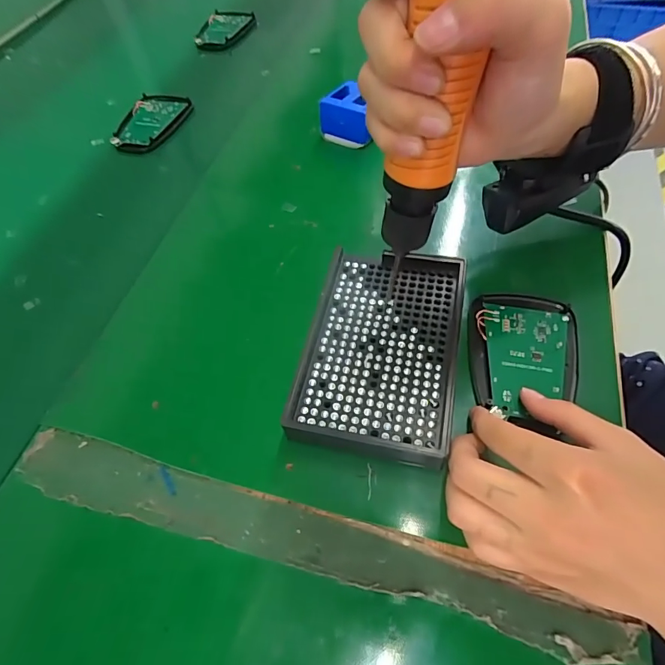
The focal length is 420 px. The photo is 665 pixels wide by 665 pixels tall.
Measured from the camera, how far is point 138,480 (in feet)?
0.796

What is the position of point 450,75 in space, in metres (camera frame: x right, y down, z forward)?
(0.045, -0.099, 0.163)

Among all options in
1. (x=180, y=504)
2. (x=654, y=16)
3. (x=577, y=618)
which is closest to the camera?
(x=577, y=618)

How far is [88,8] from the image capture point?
0.647 meters

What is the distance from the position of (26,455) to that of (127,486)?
7.3 cm

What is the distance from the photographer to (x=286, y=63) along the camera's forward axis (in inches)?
20.51

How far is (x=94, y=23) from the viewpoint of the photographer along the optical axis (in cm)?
64.4

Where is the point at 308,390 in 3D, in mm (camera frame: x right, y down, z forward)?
(-14, 34, 249)

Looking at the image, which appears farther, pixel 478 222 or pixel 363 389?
pixel 478 222

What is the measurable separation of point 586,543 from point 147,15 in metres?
0.930

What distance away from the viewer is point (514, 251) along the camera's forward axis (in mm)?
328

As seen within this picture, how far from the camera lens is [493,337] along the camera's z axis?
10.42 inches

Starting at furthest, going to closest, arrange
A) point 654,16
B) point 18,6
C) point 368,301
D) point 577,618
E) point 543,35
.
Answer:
point 654,16, point 18,6, point 368,301, point 577,618, point 543,35

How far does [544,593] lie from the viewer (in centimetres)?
19.7

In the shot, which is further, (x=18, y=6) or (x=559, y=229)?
(x=18, y=6)

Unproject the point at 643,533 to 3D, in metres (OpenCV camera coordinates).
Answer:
(0.122, 0.079, 0.165)

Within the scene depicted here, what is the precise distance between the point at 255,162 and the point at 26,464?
0.991 ft

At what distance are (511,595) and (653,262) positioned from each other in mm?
1503

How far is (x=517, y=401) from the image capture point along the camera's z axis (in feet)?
0.790

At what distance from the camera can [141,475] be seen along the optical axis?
244 millimetres

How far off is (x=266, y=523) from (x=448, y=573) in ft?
0.309

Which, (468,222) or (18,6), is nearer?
(468,222)

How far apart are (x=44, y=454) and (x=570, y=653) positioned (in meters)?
0.295
